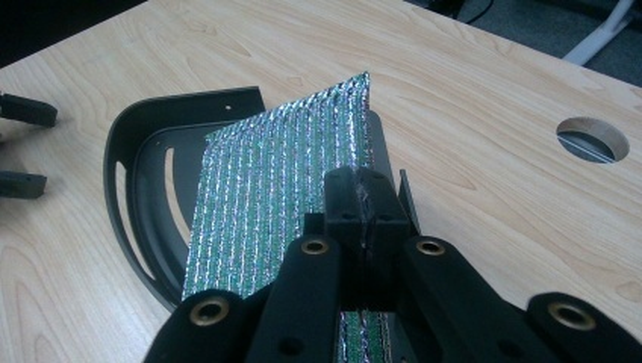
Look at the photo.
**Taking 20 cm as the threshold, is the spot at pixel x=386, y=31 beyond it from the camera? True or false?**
true

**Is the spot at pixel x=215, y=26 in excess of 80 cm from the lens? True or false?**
false

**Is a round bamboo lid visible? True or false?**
false

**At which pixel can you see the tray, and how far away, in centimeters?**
x=143, y=142, 30 cm

